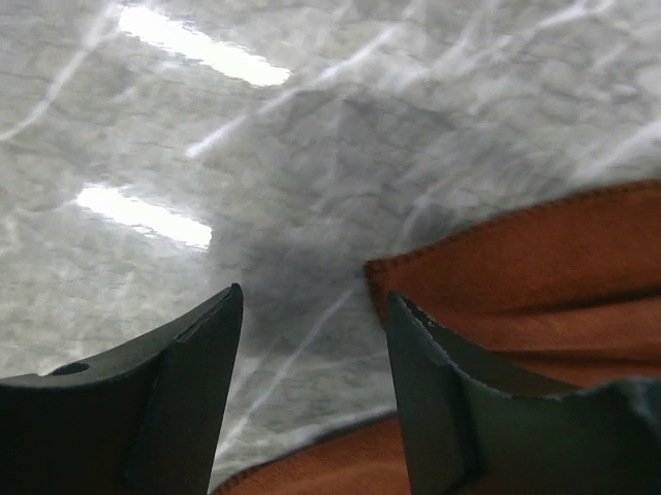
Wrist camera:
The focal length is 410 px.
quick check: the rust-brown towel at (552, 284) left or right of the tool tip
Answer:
The rust-brown towel at (552, 284)? right.
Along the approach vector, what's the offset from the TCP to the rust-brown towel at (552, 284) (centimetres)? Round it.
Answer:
I'd say 1 centimetre.
